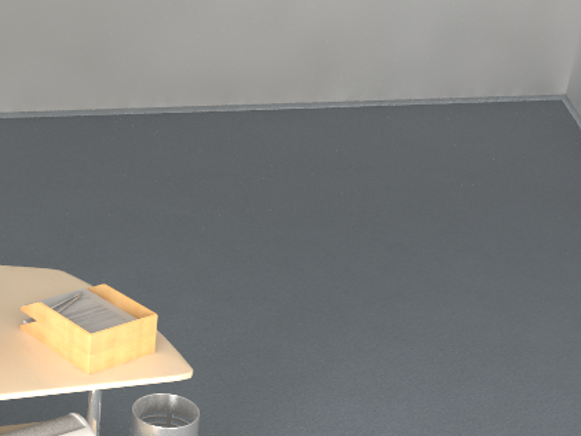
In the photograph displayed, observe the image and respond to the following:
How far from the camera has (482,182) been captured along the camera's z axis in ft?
23.8

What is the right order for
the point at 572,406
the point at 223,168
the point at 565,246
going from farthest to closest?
the point at 223,168, the point at 565,246, the point at 572,406

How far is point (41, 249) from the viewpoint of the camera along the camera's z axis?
18.4 feet

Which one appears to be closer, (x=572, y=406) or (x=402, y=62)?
(x=572, y=406)

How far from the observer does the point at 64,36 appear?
7.44 meters

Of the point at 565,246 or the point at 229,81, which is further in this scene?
the point at 229,81

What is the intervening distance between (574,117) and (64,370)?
631 cm

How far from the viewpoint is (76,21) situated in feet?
24.4

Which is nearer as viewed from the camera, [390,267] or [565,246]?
[390,267]

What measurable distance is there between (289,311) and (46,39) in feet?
9.72

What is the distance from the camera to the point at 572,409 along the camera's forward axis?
481 centimetres

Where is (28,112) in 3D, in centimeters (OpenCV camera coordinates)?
(-163, -66, 751)

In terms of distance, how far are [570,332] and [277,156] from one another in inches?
94.9

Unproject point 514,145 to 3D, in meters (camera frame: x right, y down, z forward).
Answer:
(1.40, -0.46, 8.04)

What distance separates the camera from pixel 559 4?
895cm

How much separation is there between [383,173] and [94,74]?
1917 mm

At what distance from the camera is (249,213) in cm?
637

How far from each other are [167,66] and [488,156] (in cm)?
208

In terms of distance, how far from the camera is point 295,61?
26.9 feet

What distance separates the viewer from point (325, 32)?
8227mm

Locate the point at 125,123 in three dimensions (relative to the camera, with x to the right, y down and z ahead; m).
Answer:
(-1.03, -0.59, 7.60)

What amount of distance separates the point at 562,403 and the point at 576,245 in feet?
5.84

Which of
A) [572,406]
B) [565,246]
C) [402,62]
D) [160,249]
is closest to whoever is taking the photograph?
[572,406]
